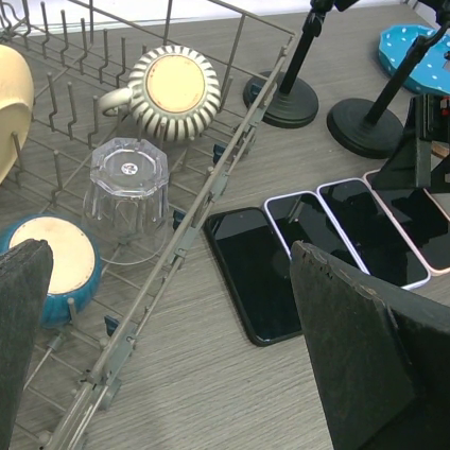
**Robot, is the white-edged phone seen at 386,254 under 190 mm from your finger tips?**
No.

